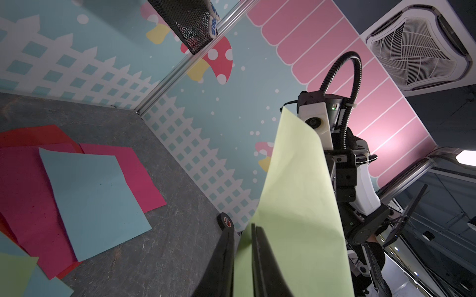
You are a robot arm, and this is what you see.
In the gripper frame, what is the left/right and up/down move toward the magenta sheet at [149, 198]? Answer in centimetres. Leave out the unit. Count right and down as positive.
-25, 24

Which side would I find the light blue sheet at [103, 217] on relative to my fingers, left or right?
left

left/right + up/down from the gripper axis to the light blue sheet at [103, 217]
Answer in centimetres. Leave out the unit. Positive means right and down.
-27, 18

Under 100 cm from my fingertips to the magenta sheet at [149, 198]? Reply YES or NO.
YES

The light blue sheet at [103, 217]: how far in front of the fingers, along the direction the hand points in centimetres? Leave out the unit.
17

